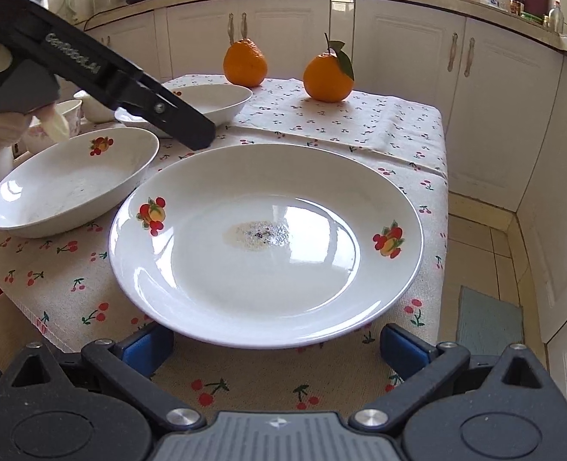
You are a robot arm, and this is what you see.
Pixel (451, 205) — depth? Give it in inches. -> 45.9 inches
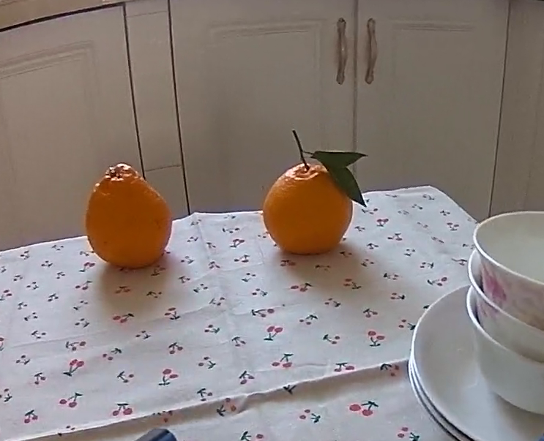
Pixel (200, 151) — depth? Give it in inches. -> 45.4 inches
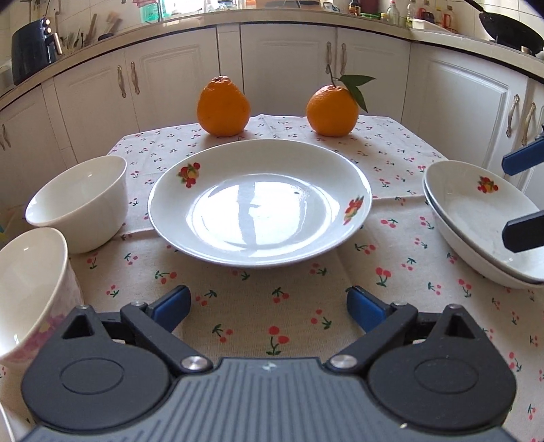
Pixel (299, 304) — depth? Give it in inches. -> 6.1 inches
